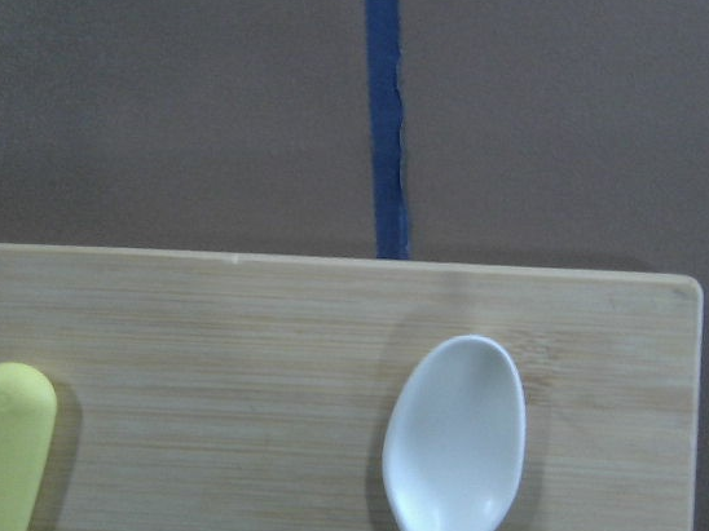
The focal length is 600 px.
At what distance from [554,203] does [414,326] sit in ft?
0.178

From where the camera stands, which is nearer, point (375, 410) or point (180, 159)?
point (375, 410)

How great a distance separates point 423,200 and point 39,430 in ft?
0.379

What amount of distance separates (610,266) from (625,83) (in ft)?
0.169

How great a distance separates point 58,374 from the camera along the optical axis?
0.156 meters

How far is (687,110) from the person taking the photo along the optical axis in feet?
0.543

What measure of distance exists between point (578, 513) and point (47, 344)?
14.2cm

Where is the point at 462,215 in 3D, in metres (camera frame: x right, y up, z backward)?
(0.030, 0.014, -0.168)

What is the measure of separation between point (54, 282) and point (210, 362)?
0.045 m

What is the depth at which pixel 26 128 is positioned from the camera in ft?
0.575

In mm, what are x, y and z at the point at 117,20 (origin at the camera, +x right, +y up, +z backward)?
(-68, 70, -175)

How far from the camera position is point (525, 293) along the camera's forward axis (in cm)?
15.0

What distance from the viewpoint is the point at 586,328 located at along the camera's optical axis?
149mm

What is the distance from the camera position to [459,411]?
0.143 metres

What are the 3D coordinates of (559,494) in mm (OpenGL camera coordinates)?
(51, -57, -148)

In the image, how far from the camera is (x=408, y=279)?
15.2cm

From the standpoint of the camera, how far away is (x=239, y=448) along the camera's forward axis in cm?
15.3

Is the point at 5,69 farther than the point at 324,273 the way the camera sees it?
Yes

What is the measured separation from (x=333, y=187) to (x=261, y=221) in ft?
0.073

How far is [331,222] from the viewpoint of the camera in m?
0.170
